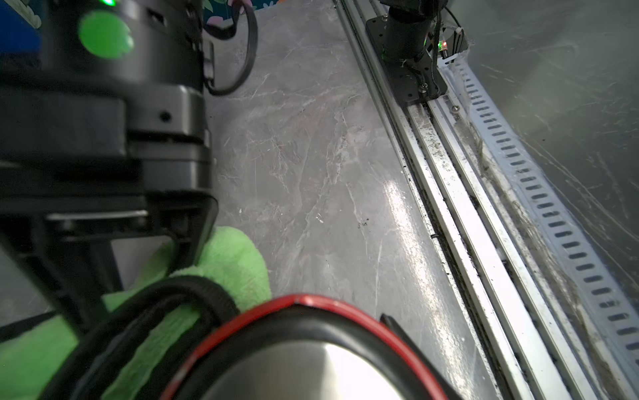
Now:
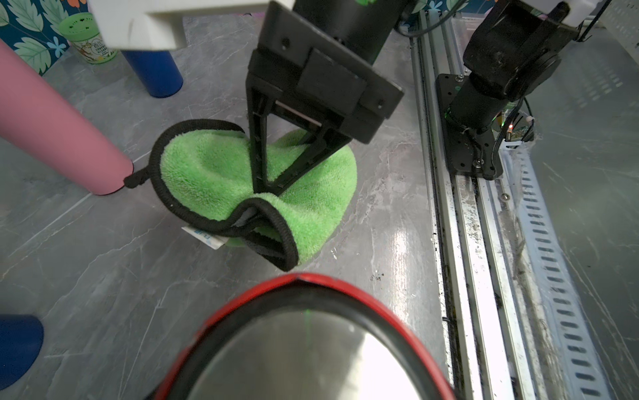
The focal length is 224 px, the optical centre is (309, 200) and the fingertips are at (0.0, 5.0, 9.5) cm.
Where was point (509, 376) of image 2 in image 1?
[500, 260]
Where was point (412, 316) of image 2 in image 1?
[403, 245]
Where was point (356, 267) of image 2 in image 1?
[342, 222]
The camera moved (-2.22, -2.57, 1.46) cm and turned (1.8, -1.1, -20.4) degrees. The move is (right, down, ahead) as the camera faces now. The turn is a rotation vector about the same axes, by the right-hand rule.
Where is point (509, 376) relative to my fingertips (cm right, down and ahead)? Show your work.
In image 1: (500, 260)
Lens distortion: small, but non-square pixels can throw off triangulation
Depth ≈ 22.2 cm
Right of the camera ≈ 20.0 cm
Down from the camera ≈ 16.4 cm
Offset = (right, down, depth) - fingertips = (20.0, 16.4, 22.2) - (0.0, 5.0, 9.5) = (20.0, 11.4, 12.7) cm
If I closed now, would that point be between the fingertips? no
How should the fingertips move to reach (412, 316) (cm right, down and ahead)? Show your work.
In image 1: (403, 245)
Lens distortion: small, but non-square pixels can throw off triangulation
Depth ≈ 24.6 cm
Right of the camera ≈ 11.4 cm
Down from the camera ≈ 11.9 cm
Offset = (right, down, depth) - fingertips = (11.4, 11.9, 24.6) - (0.0, 5.0, 9.5) = (11.4, 6.9, 15.1) cm
If I closed now, would that point be between the fingertips? no
